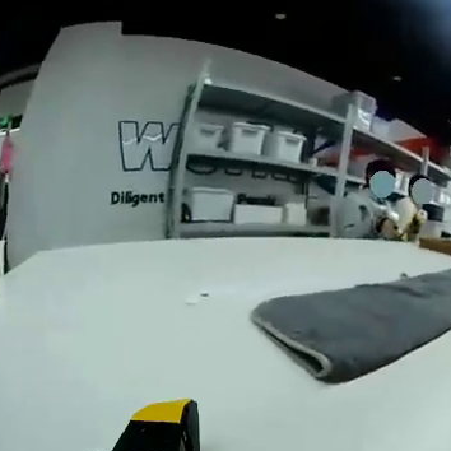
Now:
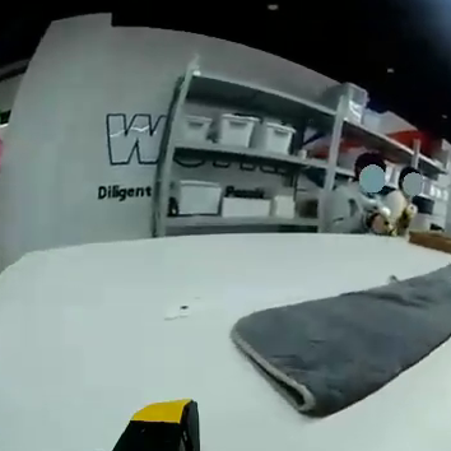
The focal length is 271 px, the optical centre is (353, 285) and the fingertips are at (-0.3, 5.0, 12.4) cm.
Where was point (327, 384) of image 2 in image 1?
[343, 353]
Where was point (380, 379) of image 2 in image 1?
[393, 353]
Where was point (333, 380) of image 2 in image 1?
[349, 350]
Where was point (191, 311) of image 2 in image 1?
[210, 298]
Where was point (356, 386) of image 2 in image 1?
[370, 357]
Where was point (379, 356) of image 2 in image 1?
[392, 334]
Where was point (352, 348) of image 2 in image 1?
[367, 326]
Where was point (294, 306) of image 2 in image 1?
[312, 294]
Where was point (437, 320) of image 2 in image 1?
[447, 309]
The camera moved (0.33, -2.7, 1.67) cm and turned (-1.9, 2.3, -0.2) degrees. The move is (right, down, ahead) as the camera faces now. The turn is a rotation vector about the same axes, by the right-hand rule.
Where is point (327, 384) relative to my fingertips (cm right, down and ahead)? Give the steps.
Same point in image 1: (343, 353)
Lens distortion: too large to triangulate
Depth ≈ 19.5 cm
Right of the camera ≈ -2.0 cm
Down from the camera ≈ 7.5 cm
Offset = (right, down, depth) − fingertips = (-2.0, 7.5, 19.5) − (-0.3, 5.0, 12.4) = (-1.7, 2.5, 7.1) cm
Between the fingers? no
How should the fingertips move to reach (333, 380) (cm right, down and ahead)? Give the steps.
Same point in image 1: (349, 350)
Lens distortion: too large to triangulate
Depth ≈ 20.1 cm
Right of the camera ≈ -1.6 cm
Down from the camera ≈ 7.4 cm
Offset = (right, down, depth) − fingertips = (-1.6, 7.4, 20.1) − (-0.3, 5.0, 12.4) = (-1.3, 2.4, 7.7) cm
Between the fingers? no
